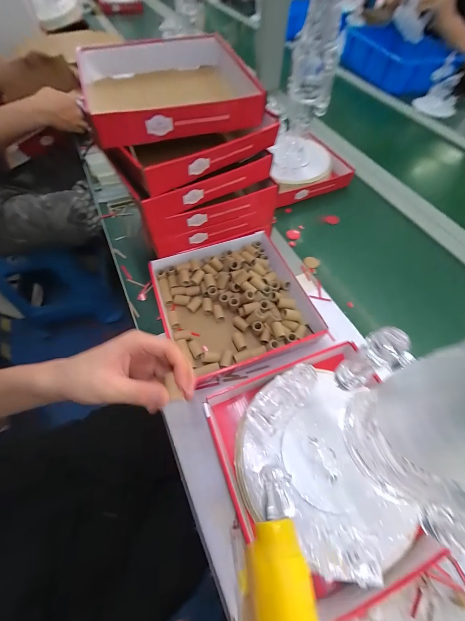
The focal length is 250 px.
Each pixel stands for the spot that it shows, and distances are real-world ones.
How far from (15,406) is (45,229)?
1.913 ft

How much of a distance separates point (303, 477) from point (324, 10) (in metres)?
0.700

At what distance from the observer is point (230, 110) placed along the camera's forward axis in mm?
335

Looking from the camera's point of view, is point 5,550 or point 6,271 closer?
point 5,550

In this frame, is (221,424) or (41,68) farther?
(41,68)

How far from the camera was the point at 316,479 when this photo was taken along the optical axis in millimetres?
279

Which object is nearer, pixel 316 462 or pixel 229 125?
pixel 316 462

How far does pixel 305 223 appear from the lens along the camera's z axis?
64.6cm

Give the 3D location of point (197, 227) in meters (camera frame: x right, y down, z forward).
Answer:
(-0.060, -0.142, 0.429)

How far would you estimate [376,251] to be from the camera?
0.649m

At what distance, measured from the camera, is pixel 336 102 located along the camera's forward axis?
29.99 inches

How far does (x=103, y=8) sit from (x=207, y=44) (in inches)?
71.19

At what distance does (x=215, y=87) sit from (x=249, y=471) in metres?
0.600

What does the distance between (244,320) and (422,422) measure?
28.6 centimetres

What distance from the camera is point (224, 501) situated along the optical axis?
11.96 inches

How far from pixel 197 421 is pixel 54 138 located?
35.85 inches

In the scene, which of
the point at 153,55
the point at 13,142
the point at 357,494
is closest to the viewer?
the point at 357,494

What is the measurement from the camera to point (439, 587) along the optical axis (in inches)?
10.68

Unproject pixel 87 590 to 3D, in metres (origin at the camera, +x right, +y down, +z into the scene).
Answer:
(-0.174, 0.336, 0.300)

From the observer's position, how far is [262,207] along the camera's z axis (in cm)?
45.4

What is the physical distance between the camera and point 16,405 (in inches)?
10.86

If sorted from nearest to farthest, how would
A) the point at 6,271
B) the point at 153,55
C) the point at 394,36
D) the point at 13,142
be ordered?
the point at 153,55 → the point at 13,142 → the point at 6,271 → the point at 394,36

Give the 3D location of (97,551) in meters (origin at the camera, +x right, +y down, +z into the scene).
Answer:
(-0.177, 0.316, 0.328)
